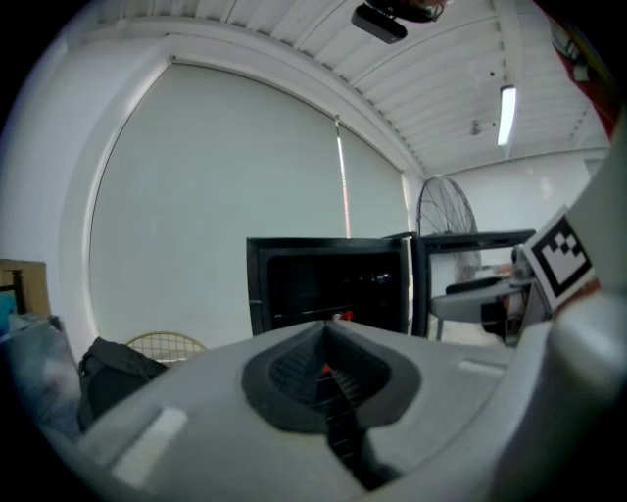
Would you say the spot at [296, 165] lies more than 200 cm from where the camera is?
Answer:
nope
